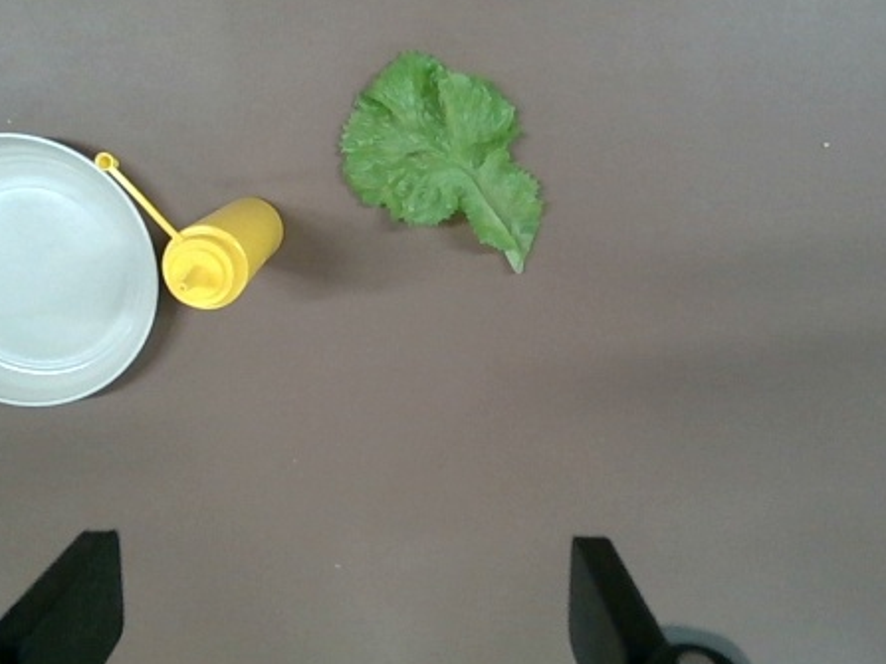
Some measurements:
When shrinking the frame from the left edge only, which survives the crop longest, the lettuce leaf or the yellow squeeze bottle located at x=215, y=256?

the lettuce leaf

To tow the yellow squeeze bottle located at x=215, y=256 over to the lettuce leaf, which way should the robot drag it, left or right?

right

